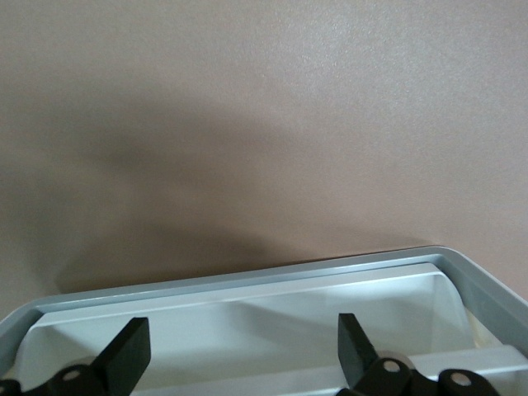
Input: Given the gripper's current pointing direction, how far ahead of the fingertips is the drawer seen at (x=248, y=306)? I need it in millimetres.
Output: To be level with the drawer seen at (x=248, y=306), the gripper must still advance 23 millimeters.
